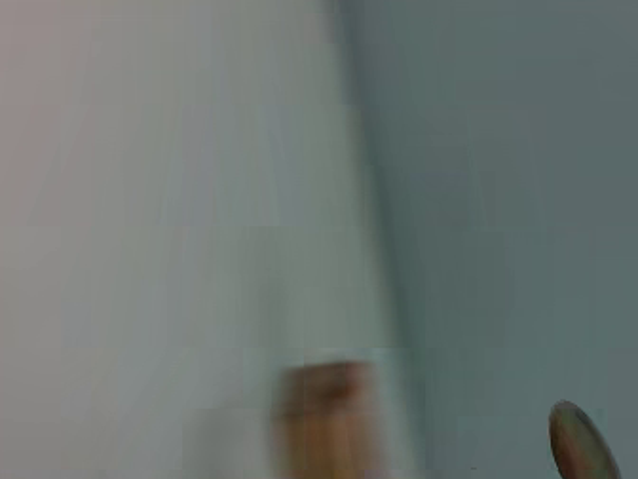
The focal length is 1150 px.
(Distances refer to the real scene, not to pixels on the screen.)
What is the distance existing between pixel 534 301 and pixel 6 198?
0.377m

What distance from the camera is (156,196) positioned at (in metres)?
0.176

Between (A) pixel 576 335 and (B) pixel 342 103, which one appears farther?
(A) pixel 576 335

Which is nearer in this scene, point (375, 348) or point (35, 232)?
point (35, 232)

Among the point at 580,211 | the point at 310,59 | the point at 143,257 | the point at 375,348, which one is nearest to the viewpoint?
the point at 143,257

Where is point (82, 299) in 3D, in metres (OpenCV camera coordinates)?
(-0.028, 0.007, 0.140)

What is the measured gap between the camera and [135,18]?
7.06 inches

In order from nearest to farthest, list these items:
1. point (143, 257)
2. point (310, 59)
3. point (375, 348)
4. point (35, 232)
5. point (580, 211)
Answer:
point (35, 232)
point (143, 257)
point (310, 59)
point (375, 348)
point (580, 211)

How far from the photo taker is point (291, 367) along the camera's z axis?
10.09 inches

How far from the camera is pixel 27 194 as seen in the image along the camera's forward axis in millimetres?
129

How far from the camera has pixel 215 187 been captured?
0.696 feet

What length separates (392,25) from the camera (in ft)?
1.437

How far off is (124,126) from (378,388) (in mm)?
253

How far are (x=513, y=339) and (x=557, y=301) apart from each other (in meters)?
0.026

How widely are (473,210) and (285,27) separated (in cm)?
16.6

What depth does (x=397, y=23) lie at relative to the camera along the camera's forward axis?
0.437 m

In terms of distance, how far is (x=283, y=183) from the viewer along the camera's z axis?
0.283 meters

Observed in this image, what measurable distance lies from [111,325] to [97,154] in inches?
0.88

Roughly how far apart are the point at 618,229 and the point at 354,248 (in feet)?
0.416

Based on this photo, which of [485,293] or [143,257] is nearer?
[143,257]

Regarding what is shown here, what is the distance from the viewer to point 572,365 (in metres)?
0.489

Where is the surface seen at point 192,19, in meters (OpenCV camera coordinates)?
(-0.023, -0.039, 0.216)

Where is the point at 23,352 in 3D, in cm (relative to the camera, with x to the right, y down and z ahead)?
(-3.0, 1.2, 12.2)
